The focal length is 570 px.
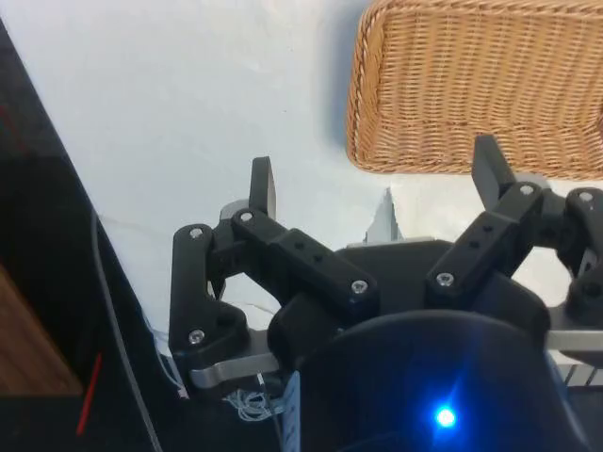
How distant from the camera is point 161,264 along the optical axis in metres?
0.81

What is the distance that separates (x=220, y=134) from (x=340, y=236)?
21.8cm

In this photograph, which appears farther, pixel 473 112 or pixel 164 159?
pixel 164 159

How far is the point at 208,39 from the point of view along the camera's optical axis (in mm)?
562

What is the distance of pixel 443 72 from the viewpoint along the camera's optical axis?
1.877ft

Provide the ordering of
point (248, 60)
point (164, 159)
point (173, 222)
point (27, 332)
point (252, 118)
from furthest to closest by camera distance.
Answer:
point (27, 332)
point (173, 222)
point (164, 159)
point (252, 118)
point (248, 60)

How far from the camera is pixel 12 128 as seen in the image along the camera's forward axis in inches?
55.68

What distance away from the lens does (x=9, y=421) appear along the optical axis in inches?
64.42

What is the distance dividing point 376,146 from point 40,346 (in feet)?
3.87

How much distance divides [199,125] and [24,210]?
1152mm

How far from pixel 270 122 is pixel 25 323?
103.0 centimetres

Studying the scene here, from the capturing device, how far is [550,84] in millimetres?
585

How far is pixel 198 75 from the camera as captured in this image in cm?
59.0

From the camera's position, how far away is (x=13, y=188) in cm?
153.9

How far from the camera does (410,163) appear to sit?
60.6 cm

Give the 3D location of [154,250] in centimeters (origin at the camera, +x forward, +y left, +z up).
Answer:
(78.9, 20.4, -2.0)

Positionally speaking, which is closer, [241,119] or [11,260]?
[241,119]

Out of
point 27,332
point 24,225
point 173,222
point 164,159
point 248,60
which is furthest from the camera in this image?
point 24,225

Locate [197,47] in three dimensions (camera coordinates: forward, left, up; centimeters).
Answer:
(56.8, 10.4, 18.6)

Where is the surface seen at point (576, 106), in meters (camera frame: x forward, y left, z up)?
(0.606, -0.286, 0.136)

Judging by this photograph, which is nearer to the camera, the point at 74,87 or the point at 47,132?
the point at 74,87

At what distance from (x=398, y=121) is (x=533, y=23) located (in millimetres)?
157

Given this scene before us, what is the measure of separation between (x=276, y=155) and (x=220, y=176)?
0.08 meters
